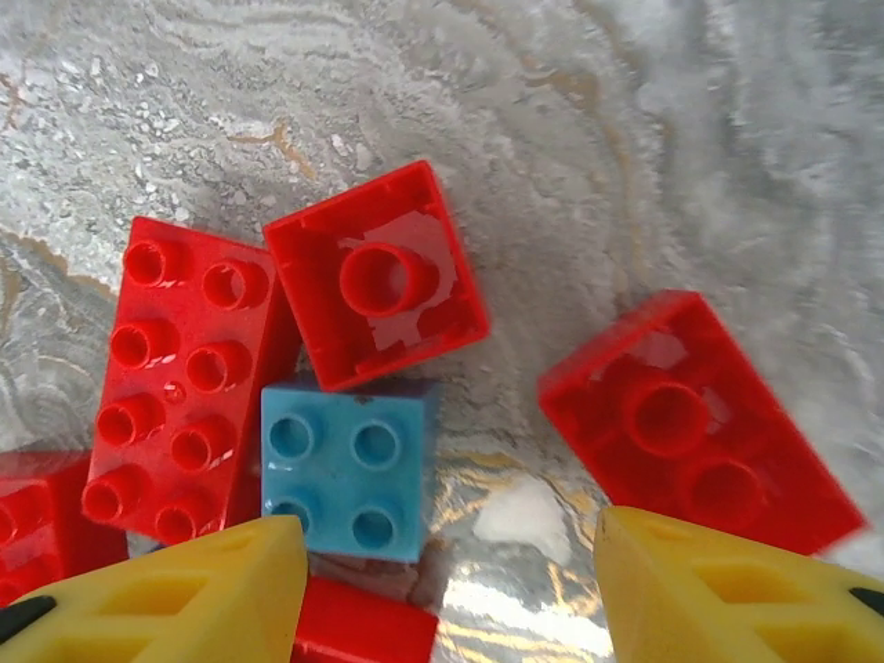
Is the red lego @ (376, 275) narrower than 0.013 meters or not? Reply YES or NO. NO
Using the wrist camera's axes, express the position of the red lego @ (376, 275) relative to the light blue lego @ (348, 462) as left/right, up/down and forward/back distances. Give it in metres. Count right and down and forward as positive. [0.006, -0.035, -0.002]
